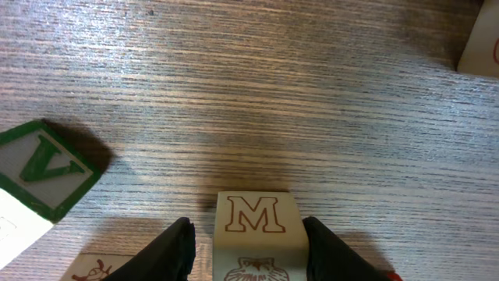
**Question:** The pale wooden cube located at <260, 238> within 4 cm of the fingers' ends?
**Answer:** yes

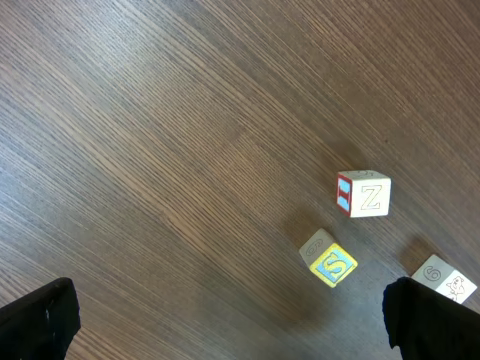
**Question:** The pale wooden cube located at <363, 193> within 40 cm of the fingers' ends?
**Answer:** yes

